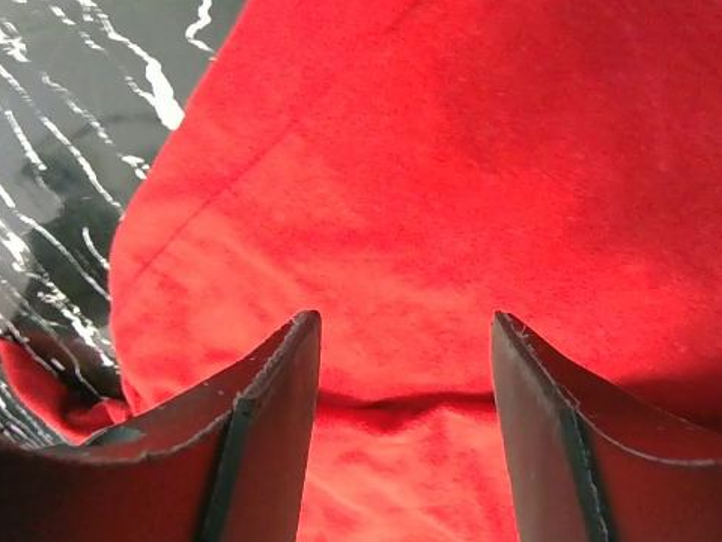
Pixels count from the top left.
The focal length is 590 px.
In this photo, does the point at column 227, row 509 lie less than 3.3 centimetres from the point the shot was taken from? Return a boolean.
false
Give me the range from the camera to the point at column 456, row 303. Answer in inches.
About 7.2 inches from the camera.
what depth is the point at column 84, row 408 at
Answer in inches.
The point at column 84, row 408 sits about 16.0 inches away.
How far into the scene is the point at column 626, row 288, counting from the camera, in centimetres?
I'd say 14.8 centimetres.
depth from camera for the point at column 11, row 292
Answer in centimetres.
37.1 centimetres or so.
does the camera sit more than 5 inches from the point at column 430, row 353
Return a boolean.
true
